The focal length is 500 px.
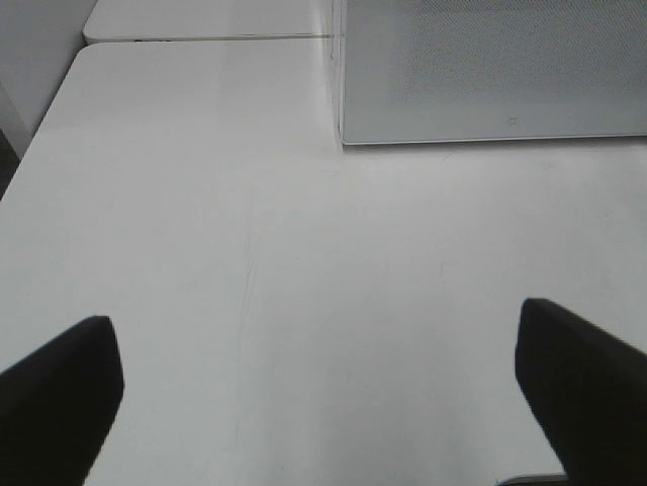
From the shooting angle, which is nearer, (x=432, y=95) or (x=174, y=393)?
(x=174, y=393)

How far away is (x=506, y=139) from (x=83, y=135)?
0.459 meters

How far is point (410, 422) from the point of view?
1.139ft

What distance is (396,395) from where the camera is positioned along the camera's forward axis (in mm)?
360

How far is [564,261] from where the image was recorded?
16.91 inches

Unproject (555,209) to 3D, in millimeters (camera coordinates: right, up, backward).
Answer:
(218, 11, -469)

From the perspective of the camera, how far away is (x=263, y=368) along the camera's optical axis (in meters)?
0.376

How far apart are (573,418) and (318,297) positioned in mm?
320

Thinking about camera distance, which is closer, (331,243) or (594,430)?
(594,430)

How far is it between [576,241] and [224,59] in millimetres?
465

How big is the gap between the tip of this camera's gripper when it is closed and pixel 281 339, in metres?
0.278

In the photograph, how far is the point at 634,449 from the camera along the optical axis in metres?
0.082

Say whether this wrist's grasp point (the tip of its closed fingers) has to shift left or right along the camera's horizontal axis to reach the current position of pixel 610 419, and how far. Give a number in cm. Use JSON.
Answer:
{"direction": "right", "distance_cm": 5.1}

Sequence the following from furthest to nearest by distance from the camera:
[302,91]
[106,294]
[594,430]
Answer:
[302,91], [106,294], [594,430]

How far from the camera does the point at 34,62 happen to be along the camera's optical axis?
575mm

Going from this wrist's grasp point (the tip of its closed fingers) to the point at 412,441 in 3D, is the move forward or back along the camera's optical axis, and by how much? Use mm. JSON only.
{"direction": "forward", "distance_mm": 218}

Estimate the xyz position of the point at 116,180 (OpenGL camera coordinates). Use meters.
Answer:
(-0.209, 0.041, -0.511)

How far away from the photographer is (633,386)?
82 millimetres

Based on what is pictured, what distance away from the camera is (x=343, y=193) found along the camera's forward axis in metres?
0.490

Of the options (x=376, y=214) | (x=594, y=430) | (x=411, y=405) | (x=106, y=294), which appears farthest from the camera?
(x=376, y=214)

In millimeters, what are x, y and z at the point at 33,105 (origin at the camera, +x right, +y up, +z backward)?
(-326, 130, -571)

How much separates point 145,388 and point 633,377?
35.1 centimetres

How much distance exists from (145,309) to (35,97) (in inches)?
12.77

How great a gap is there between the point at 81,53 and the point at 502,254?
23.14 inches

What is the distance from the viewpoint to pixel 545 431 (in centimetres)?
11.2

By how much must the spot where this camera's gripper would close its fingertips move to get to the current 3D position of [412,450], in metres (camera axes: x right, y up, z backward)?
(0.061, -0.121, -0.215)
